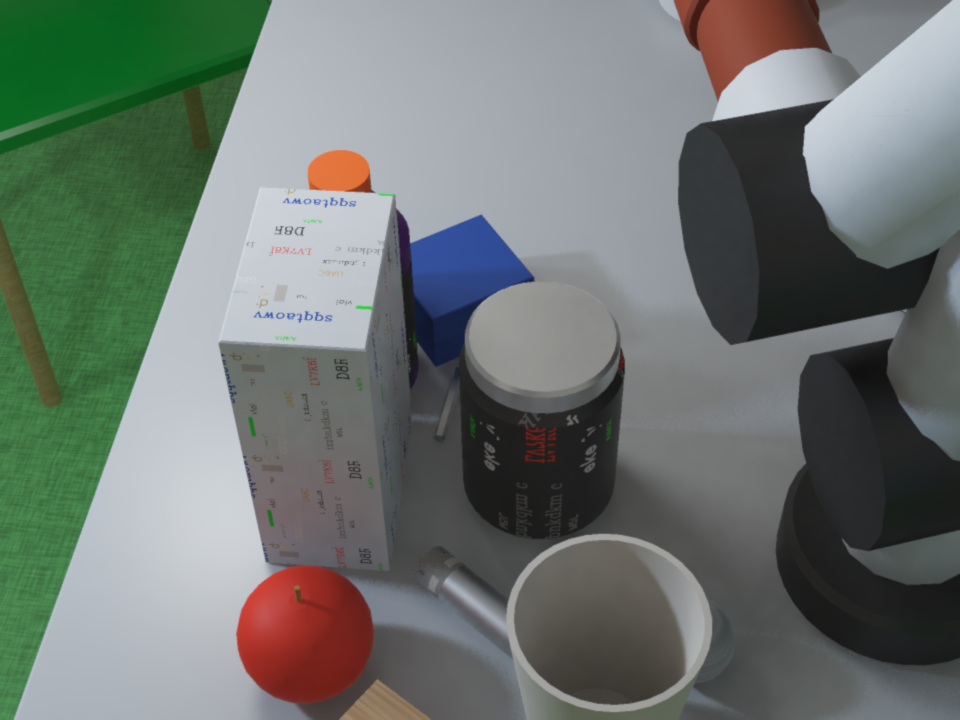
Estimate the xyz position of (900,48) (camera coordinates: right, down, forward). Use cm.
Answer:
(14.5, -10.7, 52.3)

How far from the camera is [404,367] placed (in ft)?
2.51

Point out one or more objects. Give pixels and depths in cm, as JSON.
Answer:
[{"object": "jar", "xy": [540, 409], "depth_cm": 68.5}]

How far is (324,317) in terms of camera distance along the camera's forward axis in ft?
2.10

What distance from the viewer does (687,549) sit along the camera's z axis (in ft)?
2.49

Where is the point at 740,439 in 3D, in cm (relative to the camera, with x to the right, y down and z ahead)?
(13.8, 4.2, 80.5)

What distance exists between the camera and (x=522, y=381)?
0.68 m

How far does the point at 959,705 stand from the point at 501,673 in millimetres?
212

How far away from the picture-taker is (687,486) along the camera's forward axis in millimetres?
785

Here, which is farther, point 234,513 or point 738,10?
point 234,513

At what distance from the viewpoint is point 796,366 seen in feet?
2.75

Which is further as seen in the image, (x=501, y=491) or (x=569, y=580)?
(x=501, y=491)

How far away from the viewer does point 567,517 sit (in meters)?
0.75

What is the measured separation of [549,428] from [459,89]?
14.73 inches

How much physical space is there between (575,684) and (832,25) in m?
0.54

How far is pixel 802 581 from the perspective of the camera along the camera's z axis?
0.72 metres

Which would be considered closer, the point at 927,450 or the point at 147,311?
the point at 927,450

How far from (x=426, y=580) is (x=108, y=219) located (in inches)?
65.75
